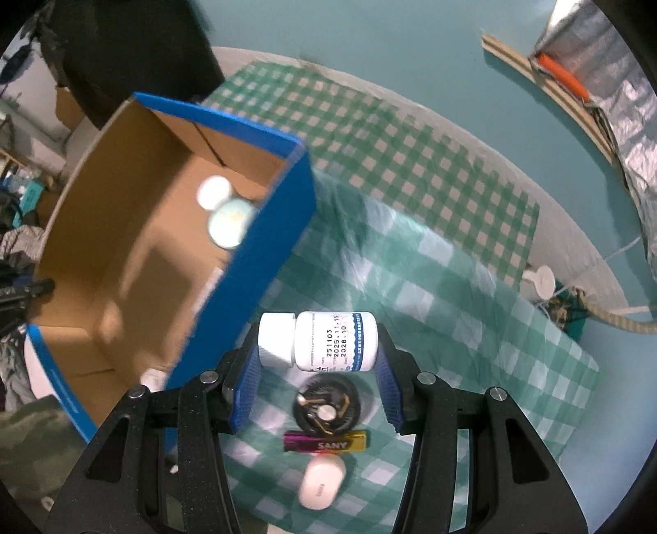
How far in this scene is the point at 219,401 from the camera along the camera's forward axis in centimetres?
6.9

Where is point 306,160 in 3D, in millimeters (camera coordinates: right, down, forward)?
(-8, -66, 150)

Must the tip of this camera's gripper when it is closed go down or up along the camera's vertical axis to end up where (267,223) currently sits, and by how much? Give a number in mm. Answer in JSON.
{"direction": "up", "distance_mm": 62}

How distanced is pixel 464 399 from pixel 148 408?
103 millimetres

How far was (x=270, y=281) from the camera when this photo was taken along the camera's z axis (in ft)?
0.751

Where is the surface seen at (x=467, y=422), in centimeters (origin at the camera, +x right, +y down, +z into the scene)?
(4.9, 5.1, 6.1)

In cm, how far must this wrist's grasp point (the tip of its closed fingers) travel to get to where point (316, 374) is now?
10.8

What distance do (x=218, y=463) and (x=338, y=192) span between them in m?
0.240

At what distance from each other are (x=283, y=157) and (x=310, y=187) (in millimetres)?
36

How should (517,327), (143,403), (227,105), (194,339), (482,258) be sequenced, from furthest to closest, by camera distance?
(227,105) > (482,258) > (517,327) > (194,339) > (143,403)

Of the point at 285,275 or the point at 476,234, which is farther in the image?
the point at 476,234

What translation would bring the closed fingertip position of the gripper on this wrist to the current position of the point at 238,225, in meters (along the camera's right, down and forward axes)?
(-0.060, -0.066, 0.051)

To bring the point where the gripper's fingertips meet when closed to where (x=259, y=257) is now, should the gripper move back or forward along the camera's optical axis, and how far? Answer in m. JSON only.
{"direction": "forward", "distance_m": 0.040}

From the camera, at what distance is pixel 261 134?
5.81 inches

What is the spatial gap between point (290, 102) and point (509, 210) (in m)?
0.739

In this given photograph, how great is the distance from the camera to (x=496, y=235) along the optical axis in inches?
21.88

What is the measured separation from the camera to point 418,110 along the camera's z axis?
1.945 feet

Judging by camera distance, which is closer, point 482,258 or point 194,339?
point 194,339

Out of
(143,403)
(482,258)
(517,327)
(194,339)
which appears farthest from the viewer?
(482,258)

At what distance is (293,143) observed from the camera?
0.455 feet

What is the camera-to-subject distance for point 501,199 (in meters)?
0.564

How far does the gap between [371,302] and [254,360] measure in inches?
6.01

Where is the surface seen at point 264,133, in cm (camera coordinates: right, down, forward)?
(-3.5, -8.5, 14.5)

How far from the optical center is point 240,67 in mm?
803

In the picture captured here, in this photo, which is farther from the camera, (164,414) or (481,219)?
(481,219)

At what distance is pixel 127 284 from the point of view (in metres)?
0.244

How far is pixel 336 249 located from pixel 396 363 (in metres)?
0.161
